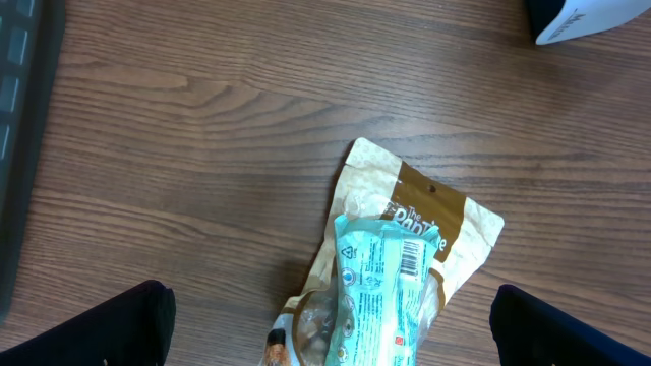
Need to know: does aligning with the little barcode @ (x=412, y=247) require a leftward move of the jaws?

No.

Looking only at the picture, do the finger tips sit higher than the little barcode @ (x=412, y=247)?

No.

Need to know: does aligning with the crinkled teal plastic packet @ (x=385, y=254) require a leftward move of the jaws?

No.

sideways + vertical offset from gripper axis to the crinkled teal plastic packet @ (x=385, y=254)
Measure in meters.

Right 0.043 meters and down 0.081 meters.

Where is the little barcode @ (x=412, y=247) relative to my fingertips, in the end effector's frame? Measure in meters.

Right 0.063 meters, down 0.078 meters and forward 0.128 meters.

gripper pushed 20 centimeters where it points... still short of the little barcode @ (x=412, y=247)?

No.

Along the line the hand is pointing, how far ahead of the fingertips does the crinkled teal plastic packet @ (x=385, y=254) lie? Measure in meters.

Around 0.125 meters.

